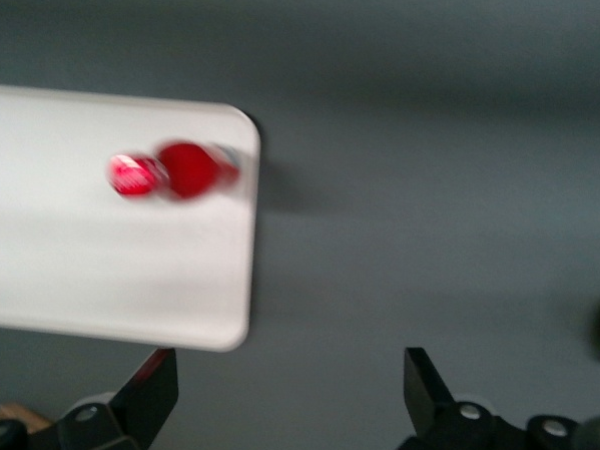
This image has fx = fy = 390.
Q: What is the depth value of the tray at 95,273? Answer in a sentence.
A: The tray at 95,273 sits 44.3 cm from the camera.
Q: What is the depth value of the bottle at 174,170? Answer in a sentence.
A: The bottle at 174,170 sits 27.5 cm from the camera.
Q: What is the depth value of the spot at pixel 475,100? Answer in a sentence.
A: The spot at pixel 475,100 sits 38.8 cm from the camera.
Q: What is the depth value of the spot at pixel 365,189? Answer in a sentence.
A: The spot at pixel 365,189 sits 41.0 cm from the camera.
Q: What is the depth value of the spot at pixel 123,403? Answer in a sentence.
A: The spot at pixel 123,403 sits 10.8 cm from the camera.
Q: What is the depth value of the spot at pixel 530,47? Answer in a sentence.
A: The spot at pixel 530,47 sits 37.6 cm from the camera.
